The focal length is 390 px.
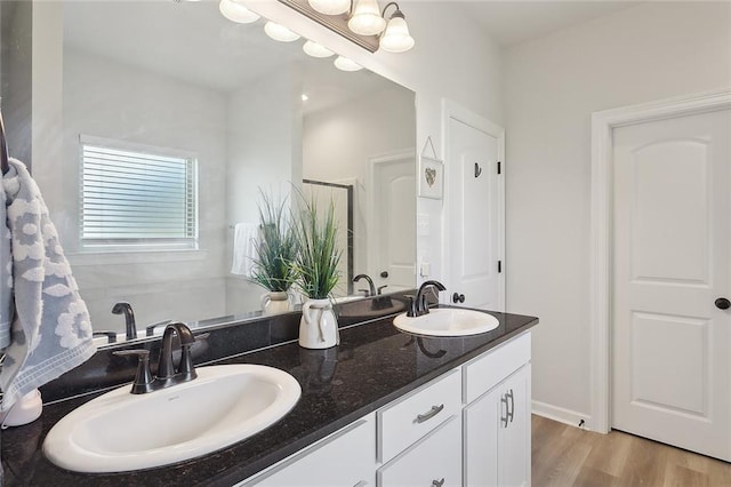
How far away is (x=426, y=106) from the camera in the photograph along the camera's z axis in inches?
84.9

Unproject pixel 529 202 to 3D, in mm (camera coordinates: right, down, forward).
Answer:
(1160, -287, 2793)

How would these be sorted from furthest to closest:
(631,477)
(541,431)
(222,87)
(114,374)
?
(541,431) > (631,477) > (222,87) > (114,374)

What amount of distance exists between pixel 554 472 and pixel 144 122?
96.1 inches

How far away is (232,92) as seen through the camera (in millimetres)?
1307

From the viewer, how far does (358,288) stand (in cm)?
180

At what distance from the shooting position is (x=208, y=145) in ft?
4.09

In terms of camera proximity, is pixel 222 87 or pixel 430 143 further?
pixel 430 143

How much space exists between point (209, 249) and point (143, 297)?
24 cm

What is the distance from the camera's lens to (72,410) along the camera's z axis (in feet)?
2.78

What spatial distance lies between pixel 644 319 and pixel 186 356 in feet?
8.44

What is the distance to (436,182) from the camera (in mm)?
2211

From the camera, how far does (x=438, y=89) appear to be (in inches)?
88.4

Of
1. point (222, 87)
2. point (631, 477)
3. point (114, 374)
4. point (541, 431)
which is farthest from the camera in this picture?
point (541, 431)

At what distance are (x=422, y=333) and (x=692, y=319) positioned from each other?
5.90ft

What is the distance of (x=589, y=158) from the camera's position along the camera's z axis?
2514mm

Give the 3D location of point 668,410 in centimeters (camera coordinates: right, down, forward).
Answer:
(179, 99, 233)

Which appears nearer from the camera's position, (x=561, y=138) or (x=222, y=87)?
(x=222, y=87)

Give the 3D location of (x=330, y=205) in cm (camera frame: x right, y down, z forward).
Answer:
(-15, -16, 167)

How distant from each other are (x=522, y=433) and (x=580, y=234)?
4.63ft

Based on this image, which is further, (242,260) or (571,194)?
(571,194)

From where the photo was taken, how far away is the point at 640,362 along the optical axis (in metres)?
2.42

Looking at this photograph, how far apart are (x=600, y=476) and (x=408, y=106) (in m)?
2.16
